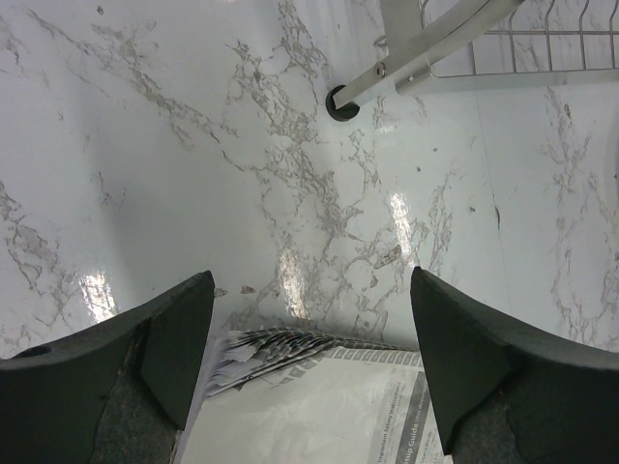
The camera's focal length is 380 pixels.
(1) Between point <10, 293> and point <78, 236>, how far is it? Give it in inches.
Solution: 1.6 inches
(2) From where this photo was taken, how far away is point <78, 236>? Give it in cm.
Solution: 20.2 centimeters
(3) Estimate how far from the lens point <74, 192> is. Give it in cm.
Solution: 20.1 centimeters
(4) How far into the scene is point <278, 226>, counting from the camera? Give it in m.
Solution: 0.246 meters
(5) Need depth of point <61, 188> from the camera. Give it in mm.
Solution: 199 millimeters
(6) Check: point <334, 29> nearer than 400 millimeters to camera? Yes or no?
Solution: yes
